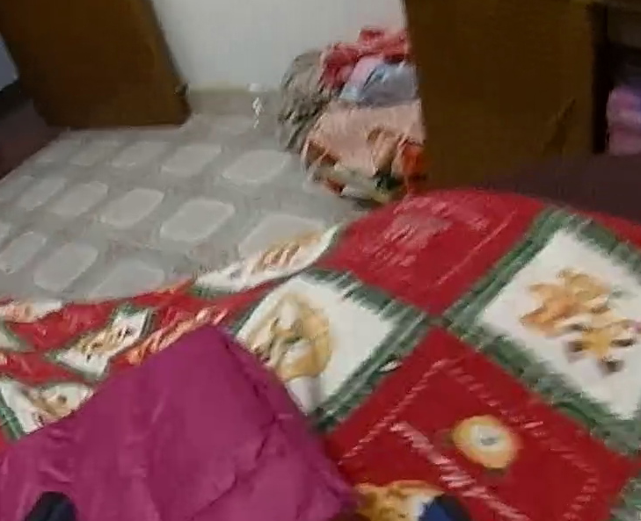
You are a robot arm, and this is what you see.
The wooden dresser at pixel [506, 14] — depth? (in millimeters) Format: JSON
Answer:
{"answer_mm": 718}
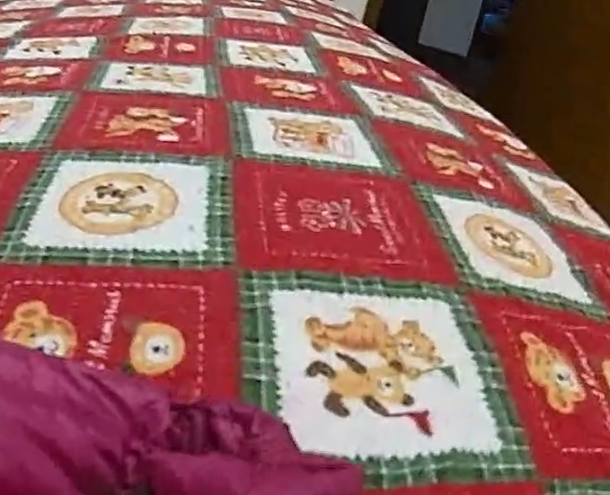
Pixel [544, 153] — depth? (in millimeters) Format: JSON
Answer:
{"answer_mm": 2092}
